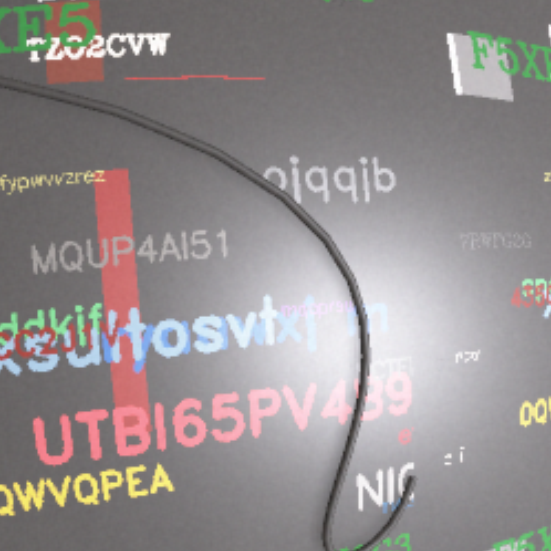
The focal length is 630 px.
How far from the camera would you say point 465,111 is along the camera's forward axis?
0.43 meters

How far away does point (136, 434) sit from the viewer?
1.122 ft

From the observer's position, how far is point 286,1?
382 mm

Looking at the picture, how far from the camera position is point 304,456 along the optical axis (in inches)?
14.83

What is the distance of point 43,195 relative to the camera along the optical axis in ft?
1.08

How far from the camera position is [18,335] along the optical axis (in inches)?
12.66

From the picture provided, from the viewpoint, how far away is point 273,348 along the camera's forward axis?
372 millimetres

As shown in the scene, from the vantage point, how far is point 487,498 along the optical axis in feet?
1.40

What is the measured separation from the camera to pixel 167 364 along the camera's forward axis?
349 millimetres
